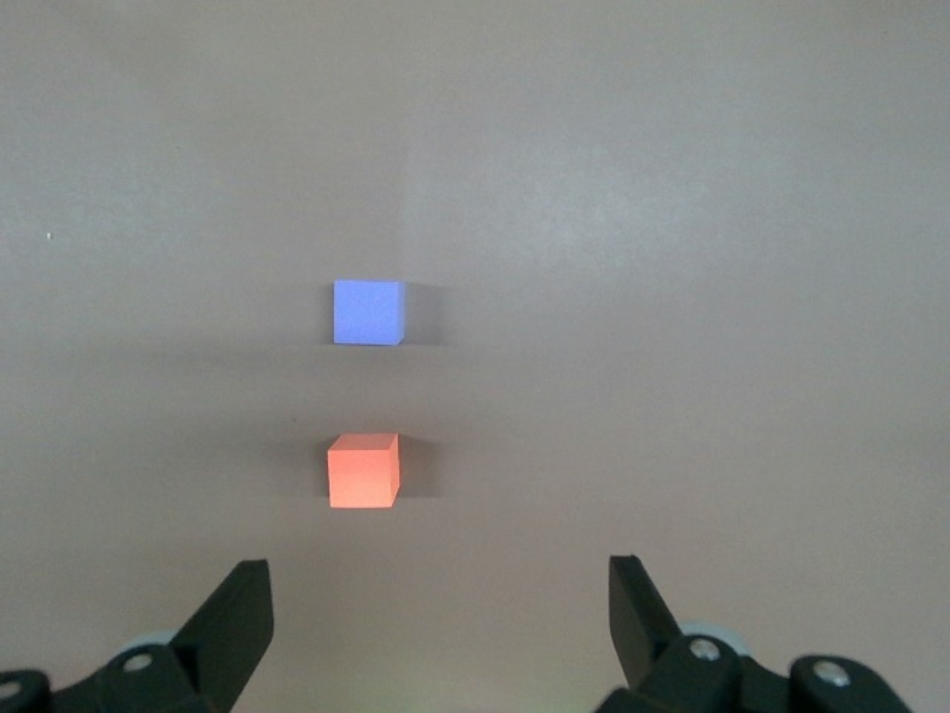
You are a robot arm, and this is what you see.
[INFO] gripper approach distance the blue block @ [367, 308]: 390 millimeters.
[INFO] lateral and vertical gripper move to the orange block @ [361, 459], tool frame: Left: 102 millimeters and down: 87 millimeters.
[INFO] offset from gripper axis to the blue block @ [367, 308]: Left: 91 millimeters and up: 63 millimeters.
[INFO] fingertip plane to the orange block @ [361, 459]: 399 millimeters.
